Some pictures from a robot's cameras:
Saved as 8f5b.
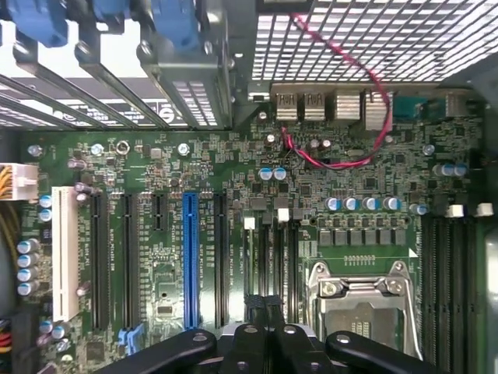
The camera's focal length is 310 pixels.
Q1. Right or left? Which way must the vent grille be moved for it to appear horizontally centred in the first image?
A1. left

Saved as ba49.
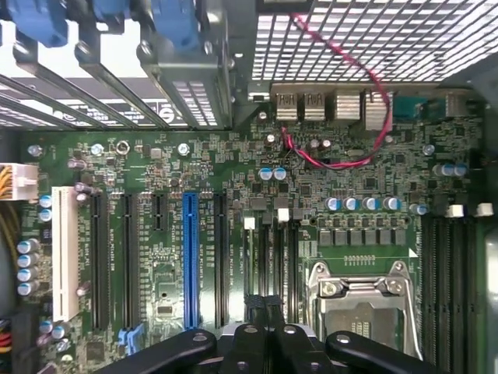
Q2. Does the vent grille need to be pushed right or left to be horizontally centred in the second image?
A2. left

